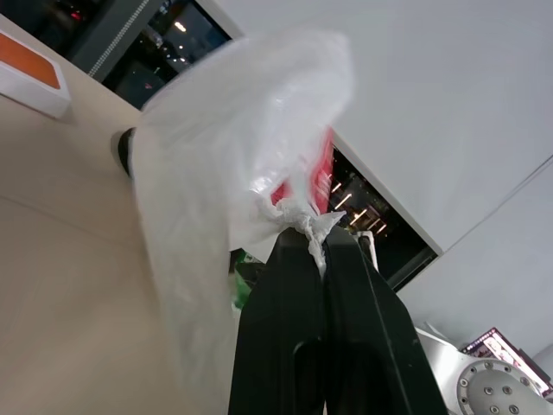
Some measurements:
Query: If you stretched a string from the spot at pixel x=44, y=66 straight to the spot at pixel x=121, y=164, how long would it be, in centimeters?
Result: 14.0
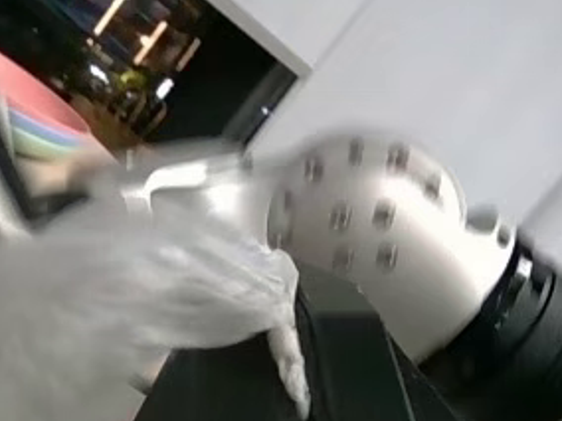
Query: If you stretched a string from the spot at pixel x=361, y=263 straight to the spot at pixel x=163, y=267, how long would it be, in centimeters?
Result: 15.5
